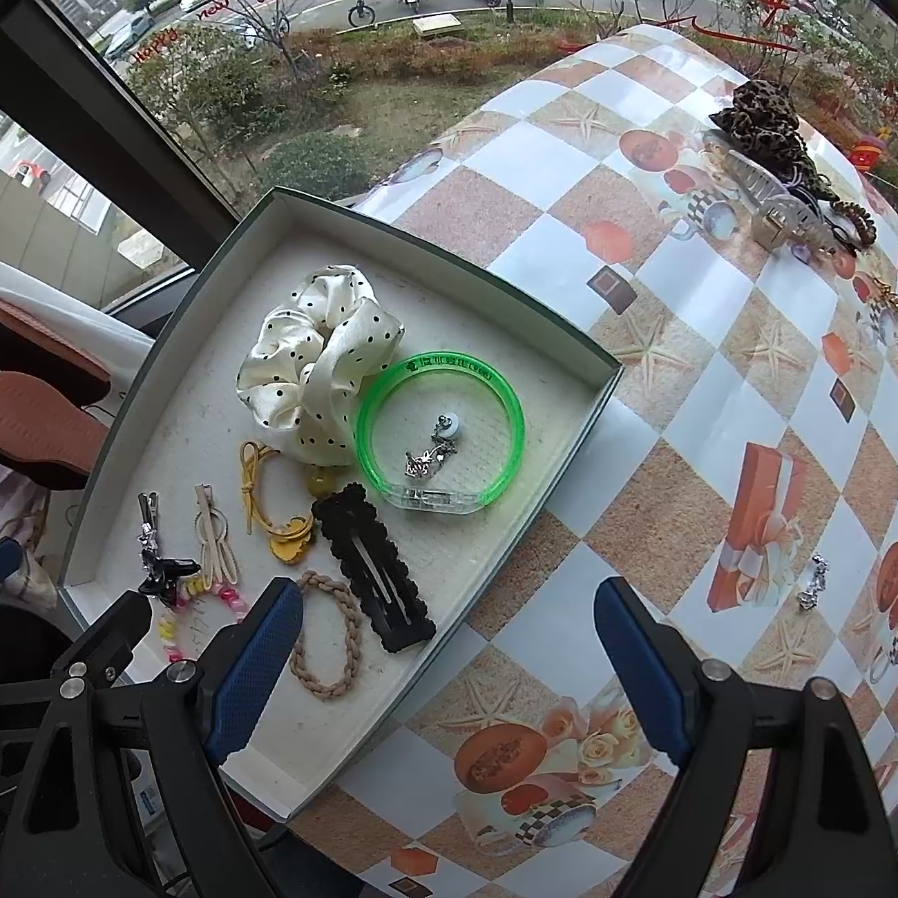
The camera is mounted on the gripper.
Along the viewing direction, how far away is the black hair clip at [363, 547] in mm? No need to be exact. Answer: 193 mm
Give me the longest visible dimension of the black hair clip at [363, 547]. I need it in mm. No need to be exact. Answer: 79 mm
